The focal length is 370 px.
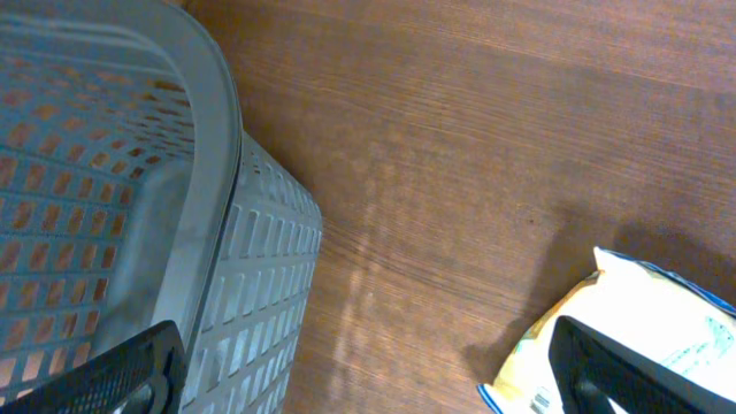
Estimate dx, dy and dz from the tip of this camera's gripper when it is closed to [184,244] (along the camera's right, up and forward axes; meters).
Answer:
(-0.075, 0.019, 0.057)

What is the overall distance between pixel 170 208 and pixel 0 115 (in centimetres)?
18.2

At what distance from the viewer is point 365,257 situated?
1.337 ft

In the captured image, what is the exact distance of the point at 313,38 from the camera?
1.496 ft

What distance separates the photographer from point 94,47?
0.651 feet

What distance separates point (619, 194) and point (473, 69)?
0.651 feet

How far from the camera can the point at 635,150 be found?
369 millimetres

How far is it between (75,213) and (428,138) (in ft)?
1.210

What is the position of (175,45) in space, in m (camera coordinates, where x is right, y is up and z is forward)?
(-0.086, 0.072, 0.164)

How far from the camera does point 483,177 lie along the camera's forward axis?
0.394 metres

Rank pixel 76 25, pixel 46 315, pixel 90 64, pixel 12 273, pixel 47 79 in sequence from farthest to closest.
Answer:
pixel 46 315 > pixel 12 273 > pixel 47 79 > pixel 90 64 > pixel 76 25

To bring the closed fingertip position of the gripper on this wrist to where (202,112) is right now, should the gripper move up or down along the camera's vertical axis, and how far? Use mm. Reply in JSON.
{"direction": "up", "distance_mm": 74}

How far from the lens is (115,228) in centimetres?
42.1

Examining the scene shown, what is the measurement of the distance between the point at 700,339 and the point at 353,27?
46.0 centimetres

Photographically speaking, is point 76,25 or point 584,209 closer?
point 76,25

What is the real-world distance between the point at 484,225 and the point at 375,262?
121 millimetres

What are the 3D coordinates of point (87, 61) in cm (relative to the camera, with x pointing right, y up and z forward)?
(-16.6, 8.6, 21.8)

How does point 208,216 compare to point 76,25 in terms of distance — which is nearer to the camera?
point 208,216

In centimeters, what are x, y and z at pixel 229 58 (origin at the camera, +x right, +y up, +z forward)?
(-18.1, 19.3, 47.7)

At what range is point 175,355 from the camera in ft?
0.301

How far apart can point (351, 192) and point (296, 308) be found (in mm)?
138

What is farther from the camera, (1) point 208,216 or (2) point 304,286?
(2) point 304,286

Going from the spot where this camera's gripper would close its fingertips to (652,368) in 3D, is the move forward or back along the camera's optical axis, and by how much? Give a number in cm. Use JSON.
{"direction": "back", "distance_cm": 2.8}

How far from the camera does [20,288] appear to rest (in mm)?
327

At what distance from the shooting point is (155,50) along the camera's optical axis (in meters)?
0.170

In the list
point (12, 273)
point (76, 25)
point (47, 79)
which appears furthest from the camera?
point (12, 273)

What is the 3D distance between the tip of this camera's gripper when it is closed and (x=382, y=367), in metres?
0.323
